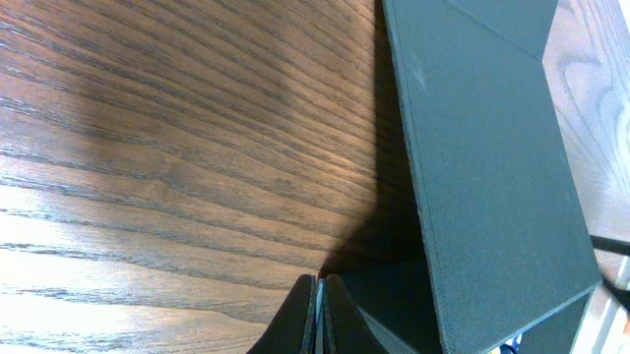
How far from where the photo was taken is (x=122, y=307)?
0.406ft

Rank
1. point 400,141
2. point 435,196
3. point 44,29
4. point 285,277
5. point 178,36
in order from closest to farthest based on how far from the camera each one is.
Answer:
point 44,29 < point 178,36 < point 435,196 < point 285,277 < point 400,141

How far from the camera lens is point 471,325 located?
0.128 m

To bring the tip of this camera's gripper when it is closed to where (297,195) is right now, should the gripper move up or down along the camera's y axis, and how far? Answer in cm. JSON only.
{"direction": "up", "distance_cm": 2.5}

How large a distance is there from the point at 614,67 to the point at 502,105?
312 millimetres

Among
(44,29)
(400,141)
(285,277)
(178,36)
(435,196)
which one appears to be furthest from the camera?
(400,141)

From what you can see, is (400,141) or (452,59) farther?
(400,141)

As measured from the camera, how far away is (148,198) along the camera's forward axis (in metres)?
0.120

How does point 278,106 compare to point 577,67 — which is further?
point 577,67

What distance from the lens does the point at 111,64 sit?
0.340 ft

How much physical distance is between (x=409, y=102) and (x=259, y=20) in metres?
0.071

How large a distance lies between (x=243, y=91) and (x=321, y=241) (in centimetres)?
8.9

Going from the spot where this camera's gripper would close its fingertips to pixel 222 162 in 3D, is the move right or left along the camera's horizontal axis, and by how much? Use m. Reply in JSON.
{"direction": "left", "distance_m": 0.038}

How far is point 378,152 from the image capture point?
18.5cm

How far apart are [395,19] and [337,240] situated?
11.9 centimetres

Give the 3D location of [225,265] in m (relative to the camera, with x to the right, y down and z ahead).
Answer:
(-0.042, 0.040, 0.145)

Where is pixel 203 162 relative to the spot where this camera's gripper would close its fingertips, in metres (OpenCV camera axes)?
(-0.045, -0.040, 0.033)

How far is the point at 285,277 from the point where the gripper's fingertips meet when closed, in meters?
0.076

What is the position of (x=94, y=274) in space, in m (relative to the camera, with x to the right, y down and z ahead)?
(-0.081, 0.036, 0.115)

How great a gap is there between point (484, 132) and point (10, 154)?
202mm

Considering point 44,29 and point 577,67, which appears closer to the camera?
point 44,29

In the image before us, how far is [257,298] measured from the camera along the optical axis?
0.160 m

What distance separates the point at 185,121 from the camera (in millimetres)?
121

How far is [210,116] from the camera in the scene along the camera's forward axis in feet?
0.412

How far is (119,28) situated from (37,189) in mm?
58

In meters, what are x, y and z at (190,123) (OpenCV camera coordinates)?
(-0.049, -0.021, 0.122)

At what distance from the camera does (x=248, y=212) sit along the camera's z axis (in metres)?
0.146
